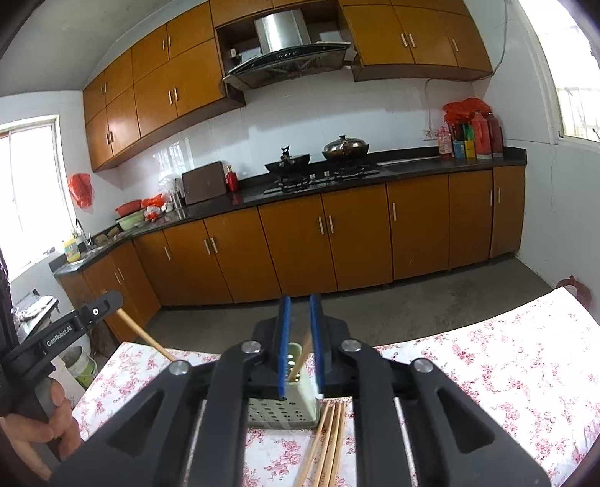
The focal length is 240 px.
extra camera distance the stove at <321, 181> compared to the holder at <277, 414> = 112 centimetres
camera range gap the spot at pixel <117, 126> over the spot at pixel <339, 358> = 131 centimetres
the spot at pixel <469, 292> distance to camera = 122 centimetres
